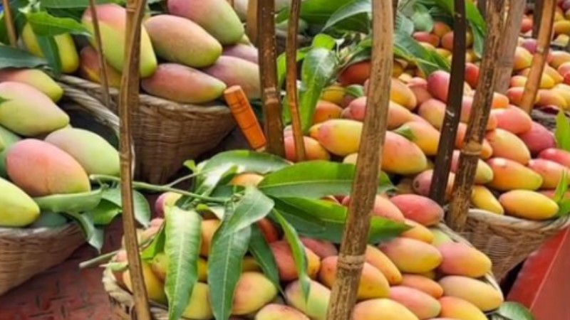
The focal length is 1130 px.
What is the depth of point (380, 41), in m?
1.243
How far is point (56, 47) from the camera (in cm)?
197.4
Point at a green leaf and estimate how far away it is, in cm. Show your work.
Position in the image: (296, 253)
Endpoints: (276, 211), (308, 298)
Size in the image = √((308 - 276)² + (298 - 211)²) = 93 px
Real size ≈ 12.0 cm
Depth = focal length · real size / size in the image = 1130 · 12.0 / 93 = 145.8 cm
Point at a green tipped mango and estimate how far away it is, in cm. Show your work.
Position in the image: (184, 43)
Endpoints: (144, 23), (219, 57)
Size in the image = √((219 - 144)² + (57 - 23)²) = 82 px
Real size ≈ 14.8 cm
Depth = focal length · real size / size in the image = 1130 · 14.8 / 82 = 204.0 cm
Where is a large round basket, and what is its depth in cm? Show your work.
Position in the image: (166, 130)
Endpoints: (60, 79), (216, 144)
Size in the image = √((216 - 60)² + (144 - 79)²) = 169 px
Real size ≈ 29.9 cm
Depth = focal length · real size / size in the image = 1130 · 29.9 / 169 = 199.9 cm
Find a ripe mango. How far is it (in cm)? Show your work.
Position in the image: (183, 84)
Endpoints: (142, 79), (225, 89)
Size in the image = √((225 - 142)² + (89 - 79)²) = 84 px
Real size ≈ 14.7 cm
Depth = focal length · real size / size in the image = 1130 · 14.7 / 84 = 197.8 cm
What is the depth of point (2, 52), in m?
1.940
